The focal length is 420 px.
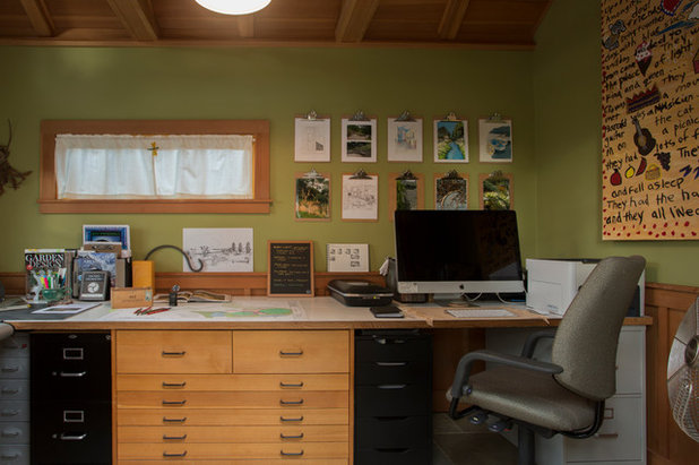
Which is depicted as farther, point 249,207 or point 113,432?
point 249,207

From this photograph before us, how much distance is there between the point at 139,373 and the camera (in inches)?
77.4

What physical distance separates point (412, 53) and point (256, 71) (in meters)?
1.06

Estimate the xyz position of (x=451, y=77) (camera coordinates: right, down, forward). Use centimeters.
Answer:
(70, -107, 285)

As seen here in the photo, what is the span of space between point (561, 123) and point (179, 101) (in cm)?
247

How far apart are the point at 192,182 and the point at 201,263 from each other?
53cm

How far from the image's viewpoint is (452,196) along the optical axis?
2.82 meters

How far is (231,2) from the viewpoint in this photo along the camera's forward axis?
175 cm

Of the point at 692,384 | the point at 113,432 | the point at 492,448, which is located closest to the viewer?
the point at 692,384

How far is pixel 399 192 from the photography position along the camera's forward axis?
280cm

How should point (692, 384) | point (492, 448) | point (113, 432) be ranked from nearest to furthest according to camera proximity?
point (692, 384) → point (113, 432) → point (492, 448)

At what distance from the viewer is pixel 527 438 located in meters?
1.67

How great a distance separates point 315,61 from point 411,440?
7.73 feet

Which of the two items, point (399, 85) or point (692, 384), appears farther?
point (399, 85)

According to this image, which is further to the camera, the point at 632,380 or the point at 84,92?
the point at 84,92

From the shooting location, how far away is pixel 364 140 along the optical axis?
9.17ft

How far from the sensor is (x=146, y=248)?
8.98ft

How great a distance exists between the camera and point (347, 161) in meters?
2.79

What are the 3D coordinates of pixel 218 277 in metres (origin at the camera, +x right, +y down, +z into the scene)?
(-0.86, 0.30, 2.72)

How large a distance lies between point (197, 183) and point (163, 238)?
0.42 meters

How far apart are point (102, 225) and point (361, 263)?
67.2 inches

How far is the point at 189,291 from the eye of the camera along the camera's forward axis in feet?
8.82

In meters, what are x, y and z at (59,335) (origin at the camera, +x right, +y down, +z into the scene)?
(-1.38, 0.49, 1.97)
